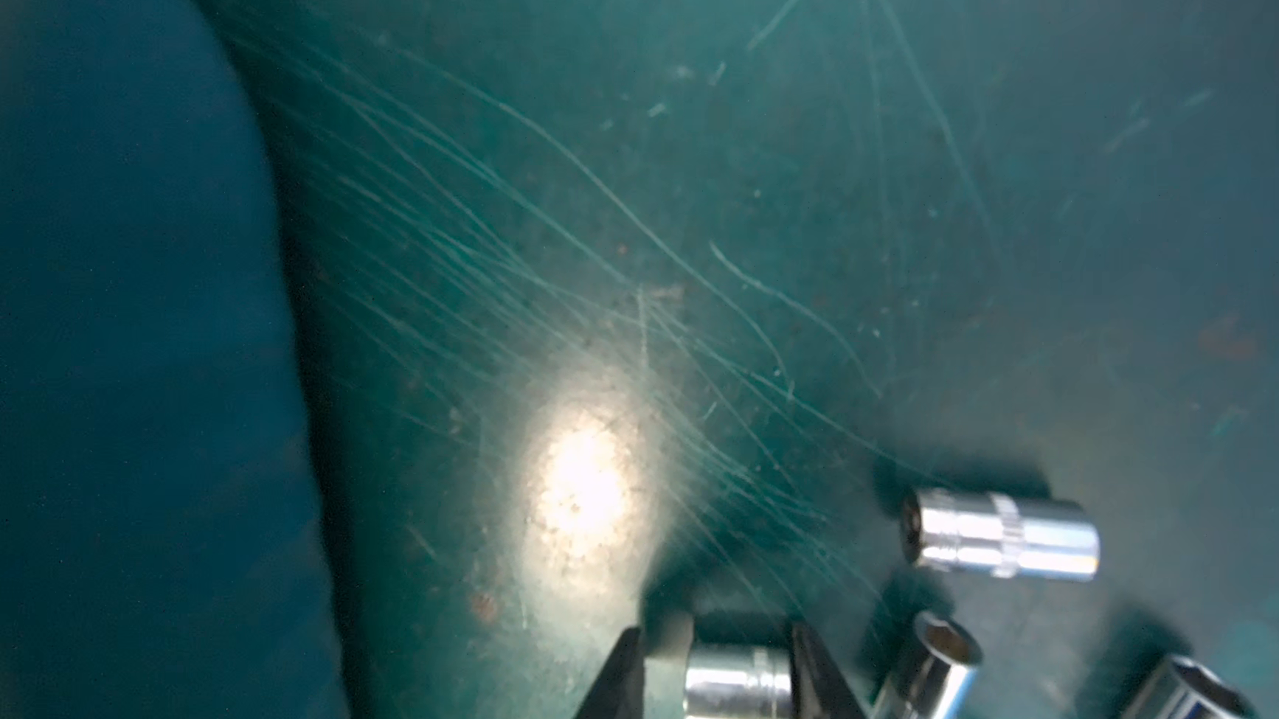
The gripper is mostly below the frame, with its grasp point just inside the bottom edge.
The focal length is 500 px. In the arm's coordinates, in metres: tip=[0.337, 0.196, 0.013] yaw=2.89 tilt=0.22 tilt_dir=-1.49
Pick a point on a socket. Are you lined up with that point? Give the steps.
Socket: pixel (739, 689)
Going straight down, the gripper lands at: (708, 675)
Gap right in the picture ~ 0.007 m
Gap up in the picture ~ 0.003 m
Picture right, in the arm's axes = (cos(yaw), sin(yaw)) = (cos(2.89), sin(2.89)) = (-0.969, 0.249)
Picture up, in the arm's axes = (-sin(yaw), cos(yaw)) = (-0.249, -0.969)
Move = gap right * picture right + gap up * picture up = 0.007 * (-0.969, 0.249) + 0.003 * (-0.249, -0.969) = (-0.008, -0.001) m
Target = tip + move = (0.337, 0.196) + (-0.008, -0.001) = (0.329, 0.195) m
Distance to move = sqrt((-0.008)**2 + (-0.001)**2) = 0.008 m
Lined up (within 0.02 m)? 0.008 < 0.02, so yes
